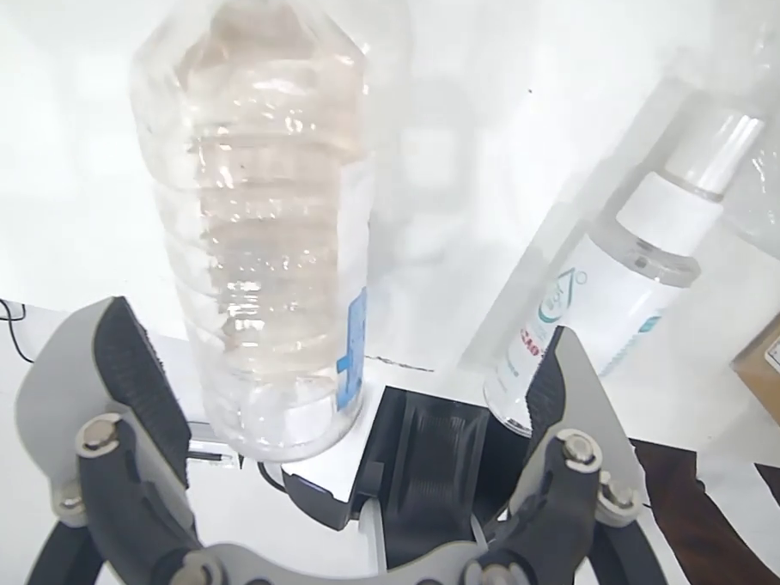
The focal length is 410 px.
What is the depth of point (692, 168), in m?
0.122
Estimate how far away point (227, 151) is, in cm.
8.9
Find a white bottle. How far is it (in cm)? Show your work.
Pixel: (633, 264)
Opposite edges: (498, 417), (759, 119)
Size in pixels = sqrt((759 - 498)^2 + (417 - 119)^2) = 396 px
Actual size: about 13.8 cm
Distance from the camera = focal length * actual size / size in pixels = 410 * 13.8 / 396 = 14.3 cm
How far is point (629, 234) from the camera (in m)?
0.136
